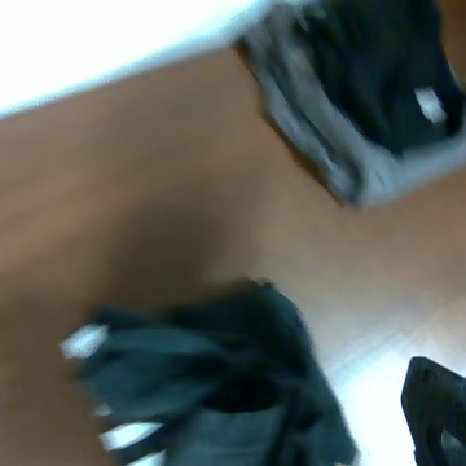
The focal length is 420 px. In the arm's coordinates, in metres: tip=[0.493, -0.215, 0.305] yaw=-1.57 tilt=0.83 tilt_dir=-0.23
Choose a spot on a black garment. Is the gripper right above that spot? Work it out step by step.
Black garment: pixel (209, 370)
Where the gripper would land: (125, 384)
Gap right in the picture ≈ 0.060 m
Gap up in the picture ≈ 0.011 m
Picture right, in the arm's axes = (cos(yaw), sin(yaw)) = (cos(-1.57), sin(-1.57)) = (0.001, -1.000)
Picture up, in the arm's axes = (-sin(yaw), cos(yaw)) = (1.000, 0.001)
Move = gap right · picture right + gap up · picture up = 0.060 · (0.001, -1.000) + 0.011 · (1.000, 0.001) = (0.011, -0.060) m
Target = tip + move = (0.493, -0.215) + (0.011, -0.060) = (0.504, -0.275) m
Length of the move = √(0.011² + (-0.060)²) = 0.061 m
Lined up (within 0.02 m)? 0.061 ≥ 0.02, so no
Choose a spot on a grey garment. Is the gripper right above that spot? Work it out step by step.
Grey garment: pixel (366, 176)
Where the gripper would land: (125, 384)
Gap right in the picture ≈ 0.257 m
Gap up in the picture ≈ 0.224 m
Picture right, in the arm's axes = (cos(yaw), sin(yaw)) = (cos(-1.57), sin(-1.57)) = (0.001, -1.000)
Picture up, in the arm's axes = (-sin(yaw), cos(yaw)) = (1.000, 0.001)
Move = gap right · picture right + gap up · picture up = 0.257 · (0.001, -1.000) + 0.224 · (1.000, 0.001) = (0.224, -0.257) m
Target = tip + move = (0.493, -0.215) + (0.224, -0.257) = (0.717, -0.472) m
Length of the move = √(0.224² + (-0.257)²) = 0.341 m
Lined up (within 0.02 m)? 0.341 ≥ 0.02, so no
